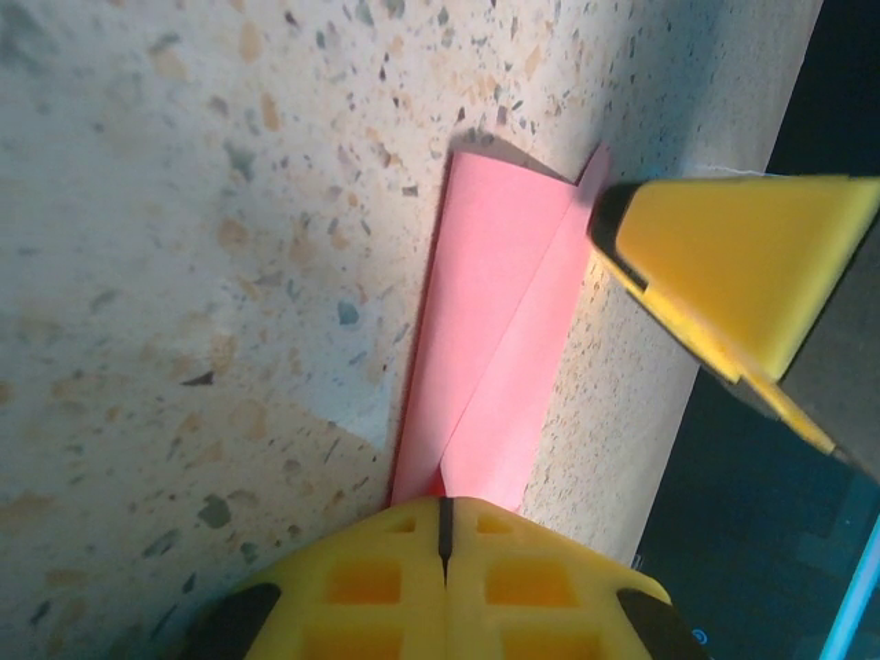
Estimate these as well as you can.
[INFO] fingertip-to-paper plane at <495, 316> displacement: Right: 1 centimeter, up: 3 centimeters and forward: 2 centimeters.
